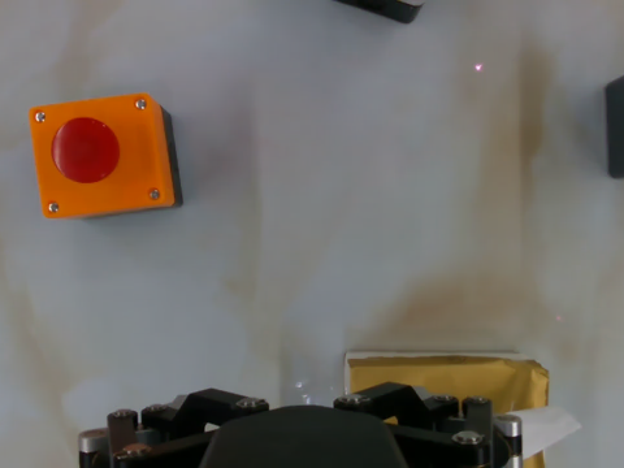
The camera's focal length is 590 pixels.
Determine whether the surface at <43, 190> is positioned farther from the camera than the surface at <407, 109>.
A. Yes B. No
B

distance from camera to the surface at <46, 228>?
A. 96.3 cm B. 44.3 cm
B

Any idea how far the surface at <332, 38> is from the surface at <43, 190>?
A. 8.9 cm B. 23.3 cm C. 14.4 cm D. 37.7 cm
B

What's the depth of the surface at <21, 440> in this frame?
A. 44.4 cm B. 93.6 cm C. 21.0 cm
A

